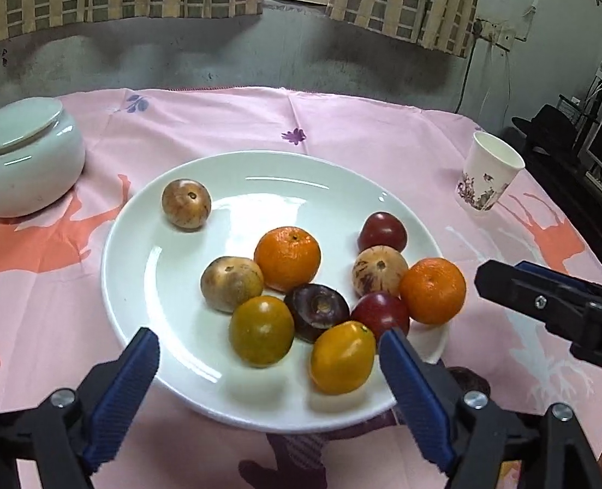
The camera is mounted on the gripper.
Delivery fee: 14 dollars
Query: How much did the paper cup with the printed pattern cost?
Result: I can't tell its price from the photo.
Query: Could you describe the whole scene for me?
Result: A large white plate holding an assortment of fruit sits on a table with a pink patterned cloth. A pale lidded jar stands to the left and a paper cup to the right, with a grey wall and patterned curtains behind. Dark gripper parts with blue pads reach in from the edges.
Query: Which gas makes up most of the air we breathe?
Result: Nitrogen
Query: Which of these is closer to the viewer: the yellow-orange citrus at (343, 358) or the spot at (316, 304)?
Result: the yellow-orange citrus
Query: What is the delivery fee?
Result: 14 dollars
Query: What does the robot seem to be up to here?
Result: It seems to be picking up or sorting small round items on a table.
